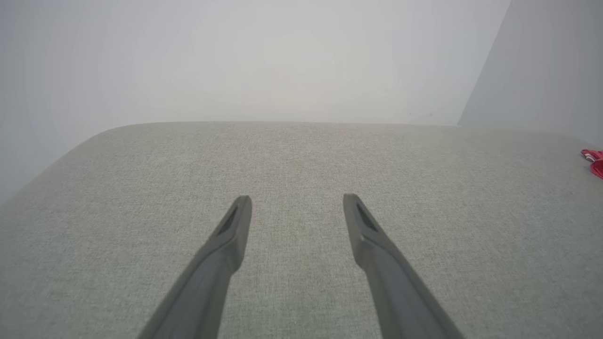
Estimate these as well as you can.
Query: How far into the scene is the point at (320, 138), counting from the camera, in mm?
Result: About 381mm
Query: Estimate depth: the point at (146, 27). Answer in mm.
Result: About 510mm
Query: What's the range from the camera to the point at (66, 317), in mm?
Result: About 155mm
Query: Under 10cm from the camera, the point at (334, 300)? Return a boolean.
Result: False
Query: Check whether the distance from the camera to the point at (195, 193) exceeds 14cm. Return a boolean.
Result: True
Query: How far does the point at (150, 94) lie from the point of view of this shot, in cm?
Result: About 59.1cm
